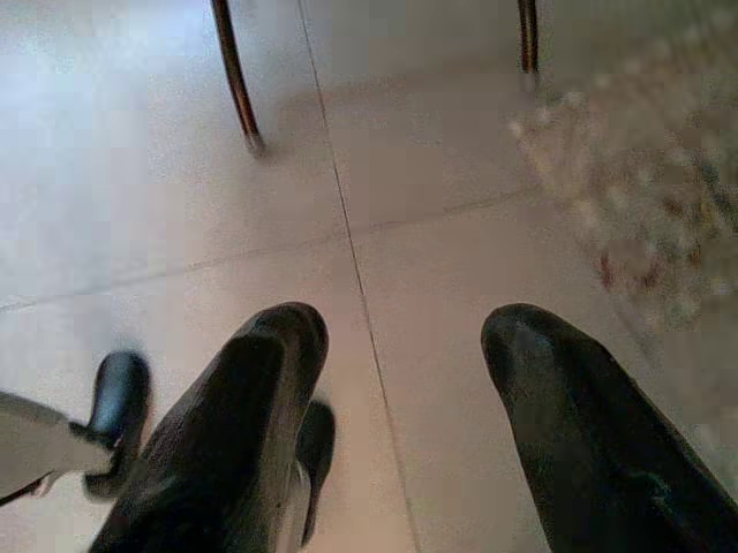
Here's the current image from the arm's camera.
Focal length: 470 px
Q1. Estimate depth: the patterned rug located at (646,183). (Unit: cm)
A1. 67.5 cm

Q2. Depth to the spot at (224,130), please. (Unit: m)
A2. 0.699 m

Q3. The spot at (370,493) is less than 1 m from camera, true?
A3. Yes

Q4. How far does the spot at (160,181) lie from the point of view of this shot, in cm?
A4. 69.4 cm

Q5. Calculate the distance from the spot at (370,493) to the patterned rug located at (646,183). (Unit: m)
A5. 0.589 m

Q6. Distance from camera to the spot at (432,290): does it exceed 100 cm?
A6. No

